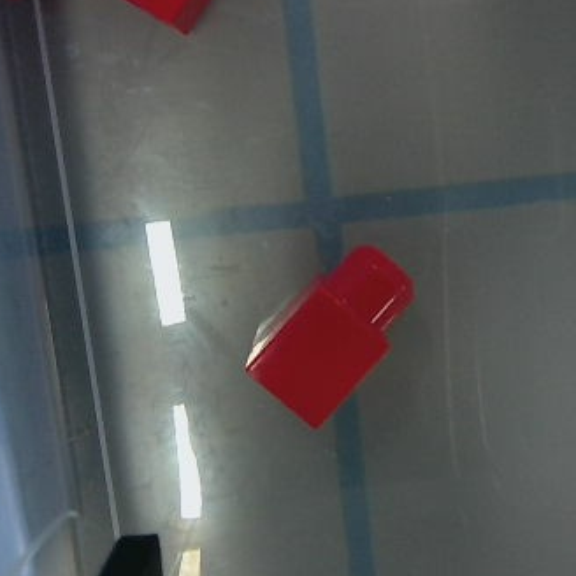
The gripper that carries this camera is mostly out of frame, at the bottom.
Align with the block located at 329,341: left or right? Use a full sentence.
The block located at 329,341 lies to the gripper's left.
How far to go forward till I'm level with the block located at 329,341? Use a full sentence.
The block located at 329,341 lies ahead of the gripper tips, along the gripper axis, by 10.2 centimeters.
